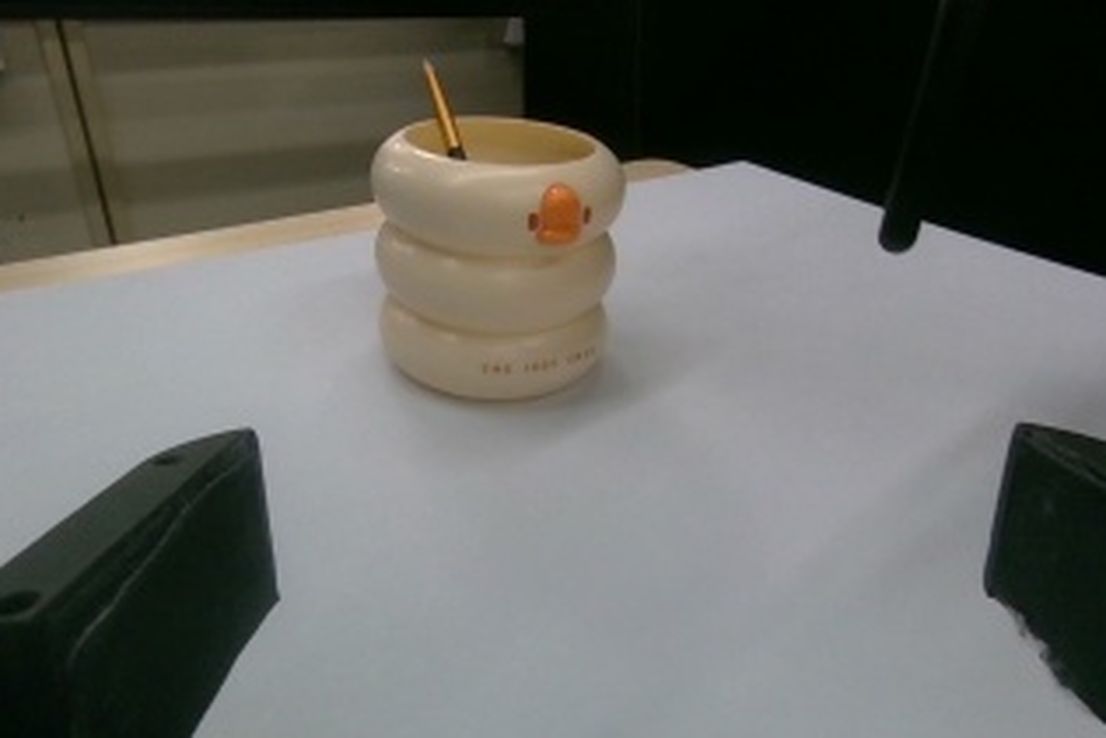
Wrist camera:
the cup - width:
10 cm.
